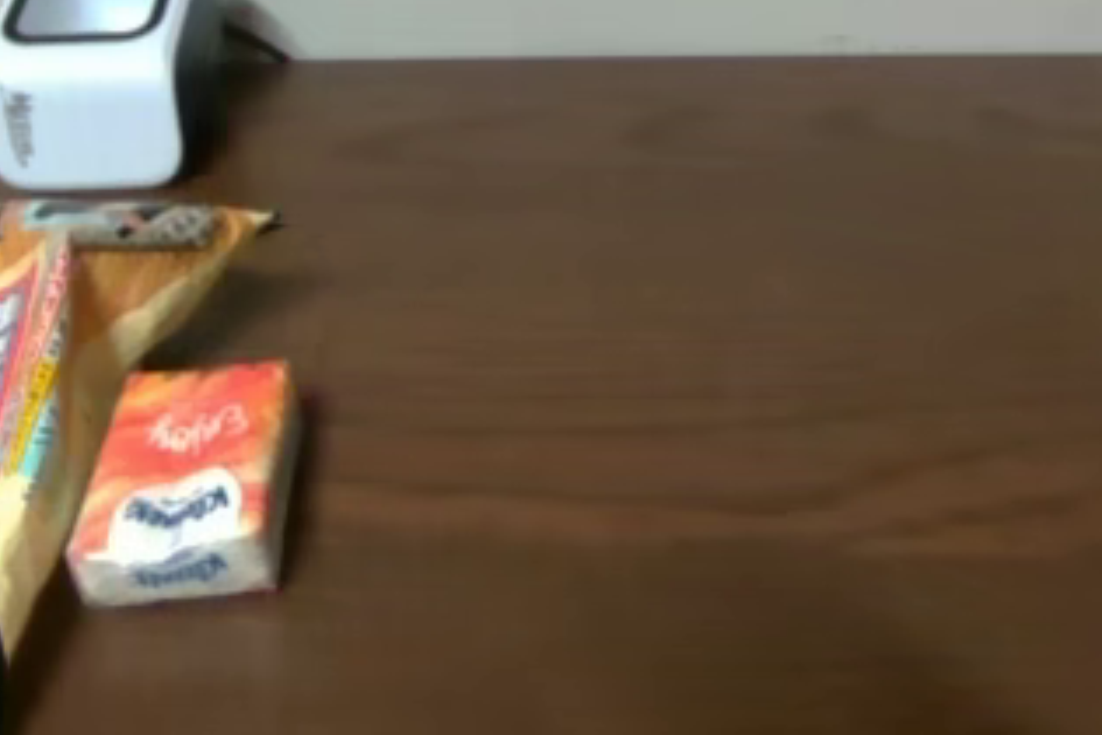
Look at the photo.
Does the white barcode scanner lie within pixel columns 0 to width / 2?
yes
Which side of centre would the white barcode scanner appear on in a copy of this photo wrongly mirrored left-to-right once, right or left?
right
